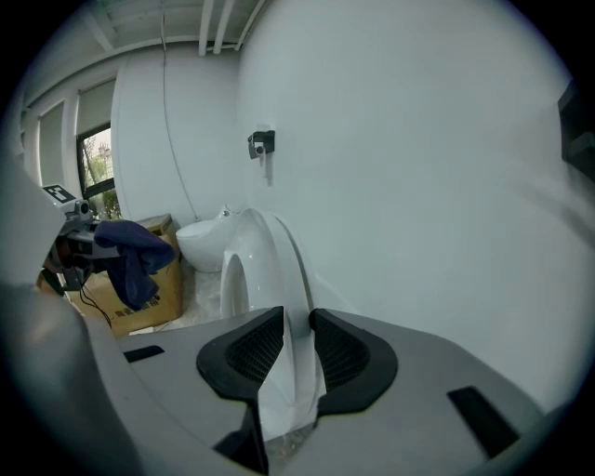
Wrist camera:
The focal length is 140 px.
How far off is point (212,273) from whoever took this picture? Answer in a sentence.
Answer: Measured from the camera, point (212,273) is 47.5 inches away.
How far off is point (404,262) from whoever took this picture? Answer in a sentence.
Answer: Measured from the camera, point (404,262) is 10.7 inches away.
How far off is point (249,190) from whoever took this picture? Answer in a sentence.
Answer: Measured from the camera, point (249,190) is 48.8 inches away.
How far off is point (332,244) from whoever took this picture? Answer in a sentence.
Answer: Measured from the camera, point (332,244) is 18.6 inches away.
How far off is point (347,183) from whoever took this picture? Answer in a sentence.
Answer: Measured from the camera, point (347,183) is 14.2 inches away.
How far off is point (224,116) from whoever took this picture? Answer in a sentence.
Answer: Measured from the camera, point (224,116) is 46.3 inches away.
